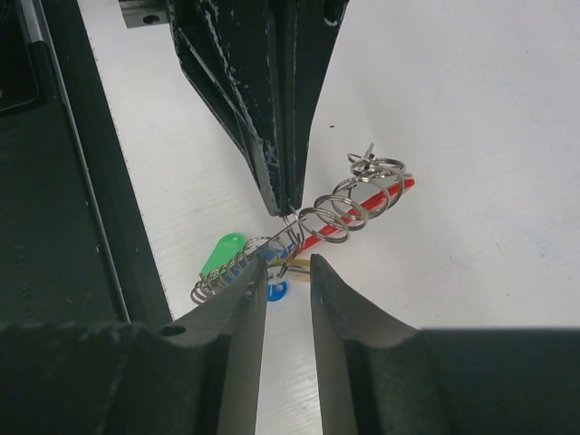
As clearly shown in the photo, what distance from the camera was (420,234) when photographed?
0.956ft

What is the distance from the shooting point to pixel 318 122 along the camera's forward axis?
1.021 ft

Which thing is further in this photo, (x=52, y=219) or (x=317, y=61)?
(x=52, y=219)

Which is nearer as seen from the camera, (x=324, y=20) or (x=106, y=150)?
(x=324, y=20)

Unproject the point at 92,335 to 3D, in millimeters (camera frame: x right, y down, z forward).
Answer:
(-19, 11, 33)

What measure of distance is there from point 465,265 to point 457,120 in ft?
0.431

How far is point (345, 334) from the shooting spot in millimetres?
71

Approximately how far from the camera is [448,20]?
0.342 meters

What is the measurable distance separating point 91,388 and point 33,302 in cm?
29.7

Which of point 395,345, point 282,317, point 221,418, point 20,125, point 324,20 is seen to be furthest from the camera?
point 20,125

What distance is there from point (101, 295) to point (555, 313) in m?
0.359

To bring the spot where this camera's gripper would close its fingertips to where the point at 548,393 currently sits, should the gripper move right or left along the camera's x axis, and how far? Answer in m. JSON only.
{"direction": "right", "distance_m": 0.023}

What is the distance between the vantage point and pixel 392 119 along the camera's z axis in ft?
1.031

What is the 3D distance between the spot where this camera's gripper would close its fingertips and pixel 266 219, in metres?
0.142

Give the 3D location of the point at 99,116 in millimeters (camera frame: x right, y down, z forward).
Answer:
(-167, -92, 306)

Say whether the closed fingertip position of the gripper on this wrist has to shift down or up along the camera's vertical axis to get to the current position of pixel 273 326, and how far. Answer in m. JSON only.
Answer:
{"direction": "down", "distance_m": 0.062}

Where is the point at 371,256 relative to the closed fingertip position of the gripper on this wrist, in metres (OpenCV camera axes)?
(0.066, 0.010, 0.136)

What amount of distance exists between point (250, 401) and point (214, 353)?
5.1cm

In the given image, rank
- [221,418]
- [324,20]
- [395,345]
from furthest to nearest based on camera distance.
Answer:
[324,20], [221,418], [395,345]

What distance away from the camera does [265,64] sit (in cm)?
10.7

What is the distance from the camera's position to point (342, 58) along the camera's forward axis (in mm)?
327

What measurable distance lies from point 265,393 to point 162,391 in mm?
243

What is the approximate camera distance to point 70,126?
0.991 feet

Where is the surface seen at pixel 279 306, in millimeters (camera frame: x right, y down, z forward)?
(-9, 65, 274)

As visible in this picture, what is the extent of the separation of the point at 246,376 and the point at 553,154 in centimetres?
34.9

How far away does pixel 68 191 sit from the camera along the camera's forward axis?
286mm
